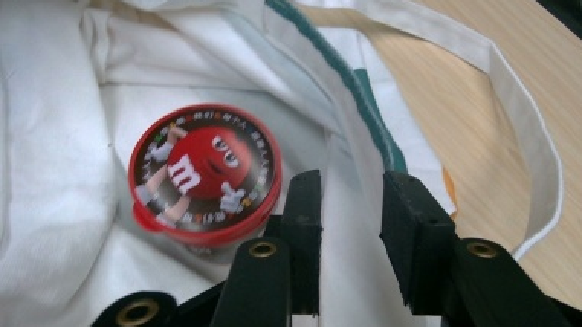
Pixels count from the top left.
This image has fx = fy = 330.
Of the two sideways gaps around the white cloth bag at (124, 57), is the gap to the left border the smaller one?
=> yes
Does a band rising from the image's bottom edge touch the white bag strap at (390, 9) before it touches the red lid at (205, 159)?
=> no
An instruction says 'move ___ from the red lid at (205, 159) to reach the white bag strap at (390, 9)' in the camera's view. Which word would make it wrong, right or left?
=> left
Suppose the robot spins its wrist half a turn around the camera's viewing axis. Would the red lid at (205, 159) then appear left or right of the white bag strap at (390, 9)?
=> right
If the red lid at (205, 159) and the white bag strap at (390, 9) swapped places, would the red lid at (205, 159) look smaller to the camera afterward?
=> yes
